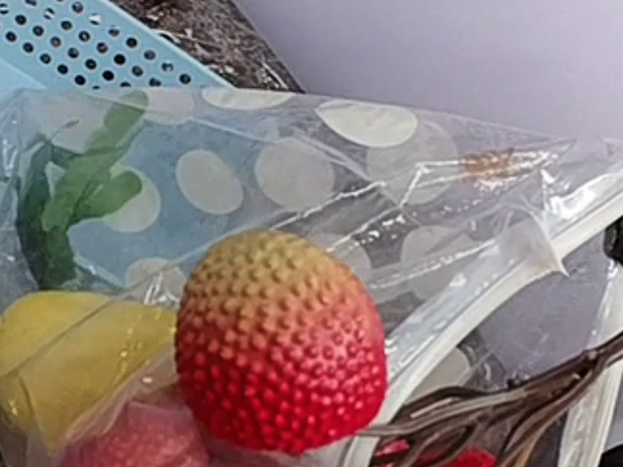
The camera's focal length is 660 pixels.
please estimate depth for pixel 100,466 Answer: 125 millimetres
Which sits in front relative to the camera, pixel 304,350 or pixel 572,116? Answer: pixel 304,350
Does the camera see pixel 572,191 at a greater distance than pixel 202,72? Answer: no
